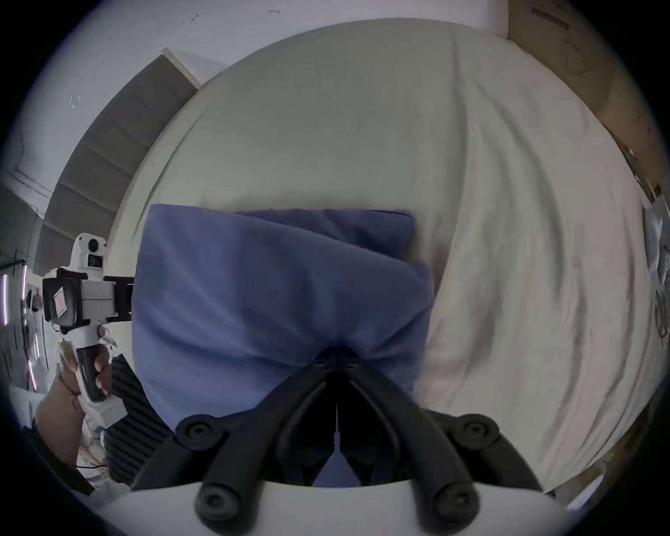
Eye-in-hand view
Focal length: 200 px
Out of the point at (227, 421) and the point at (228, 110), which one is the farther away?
I'd go with the point at (228, 110).

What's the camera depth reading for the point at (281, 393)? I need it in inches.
It's roughly 3 in from the lens.

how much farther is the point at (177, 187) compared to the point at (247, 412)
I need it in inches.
Approximately 6 in.

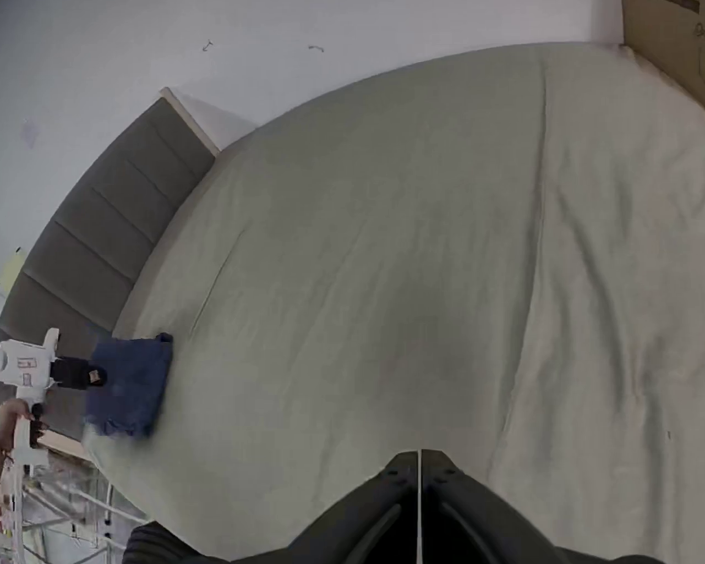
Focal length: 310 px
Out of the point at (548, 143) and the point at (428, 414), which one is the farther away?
I'd go with the point at (548, 143).

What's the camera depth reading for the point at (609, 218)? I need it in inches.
It's roughly 10 in from the lens.

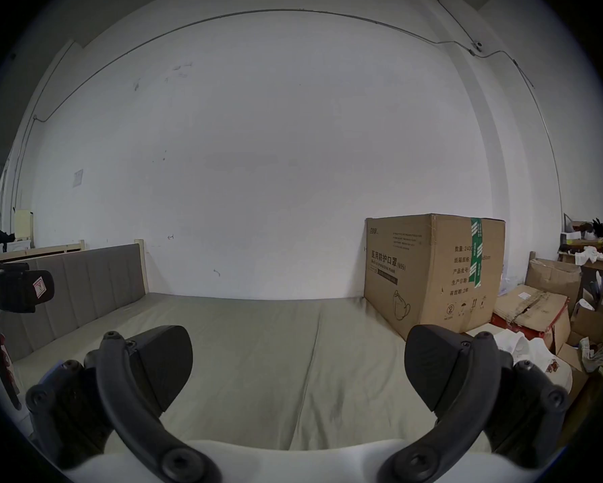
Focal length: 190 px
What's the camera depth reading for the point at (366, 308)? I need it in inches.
It's roughly 39 in from the lens.

